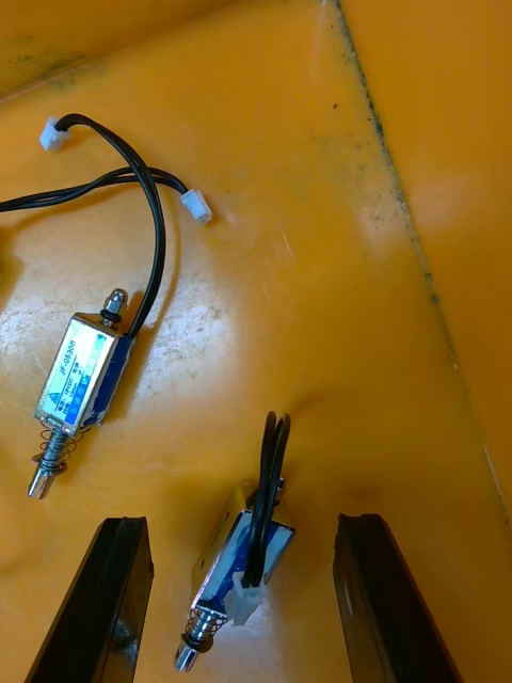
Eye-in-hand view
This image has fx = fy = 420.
Compute the norm of the vector from pixel (60, 657) to pixel (413, 560). Use m.

0.095

Please compare pixel (105, 619) and pixel (26, 167) and say which is nearer to the camera.

pixel (105, 619)

If I'm looking through this camera, how far away is pixel (413, 560) in m?

0.119

How far away from the viewer does pixel (416, 126) sit in m?

0.097

Tell me the distance from the viewpoint to pixel (60, 657). Use m.

0.065

Does pixel (47, 514) sit beyond the 0.06 m mark from the camera? Yes or no?

yes

Kindly provide the distance between pixel (26, 167) and pixel (105, 619). Use m.

0.117

